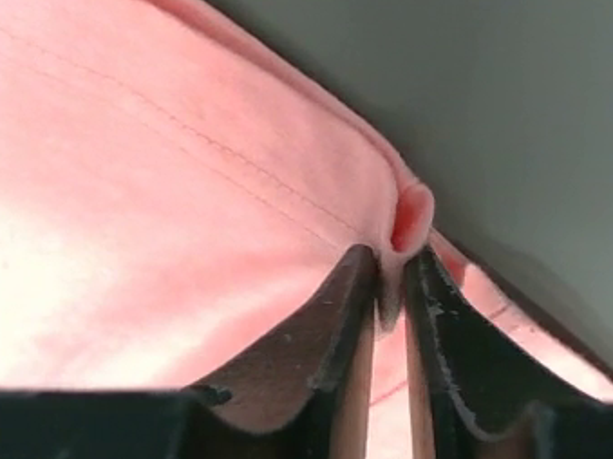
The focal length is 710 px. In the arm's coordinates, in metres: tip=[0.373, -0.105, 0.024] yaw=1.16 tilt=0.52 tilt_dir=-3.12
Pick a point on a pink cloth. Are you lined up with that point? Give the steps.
Pink cloth: pixel (154, 190)
Where the gripper would land: (389, 255)
Gap right in the picture ≈ -0.053 m
Gap up in the picture ≈ 0.009 m
Picture right, in the arm's axes = (cos(yaw), sin(yaw)) = (cos(1.16), sin(1.16)) = (0.399, 0.917)
Picture up, in the arm's axes = (-sin(yaw), cos(yaw)) = (-0.917, 0.399)
Move = gap right × picture right + gap up × picture up = -0.053 × (0.399, 0.917) + 0.009 × (-0.917, 0.399) = (-0.029, -0.045) m
New position = tip + move = (0.373, -0.105) + (-0.029, -0.045) = (0.344, -0.150) m
Length of the move = √((-0.029)² + (-0.045)²) = 0.054 m
Lined up (within 0.02 m)? 0.054 ≥ 0.02, so no
